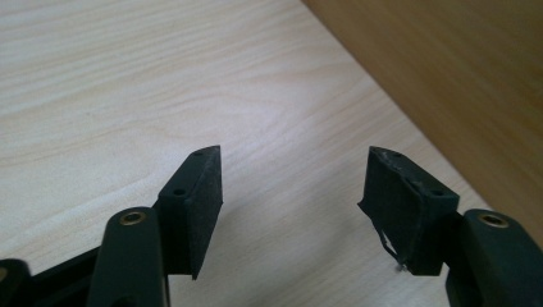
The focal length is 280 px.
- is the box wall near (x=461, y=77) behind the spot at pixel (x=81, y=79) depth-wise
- no
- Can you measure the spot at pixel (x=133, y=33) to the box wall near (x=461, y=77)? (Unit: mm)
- The distance is about 166 mm.
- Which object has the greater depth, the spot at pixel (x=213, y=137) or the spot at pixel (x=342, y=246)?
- That would be the spot at pixel (x=213, y=137).
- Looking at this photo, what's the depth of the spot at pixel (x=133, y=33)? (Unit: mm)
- Depth: 159 mm.
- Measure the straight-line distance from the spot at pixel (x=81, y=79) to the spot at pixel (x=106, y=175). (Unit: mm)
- 59 mm or so.
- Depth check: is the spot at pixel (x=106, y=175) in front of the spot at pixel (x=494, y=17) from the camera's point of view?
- no
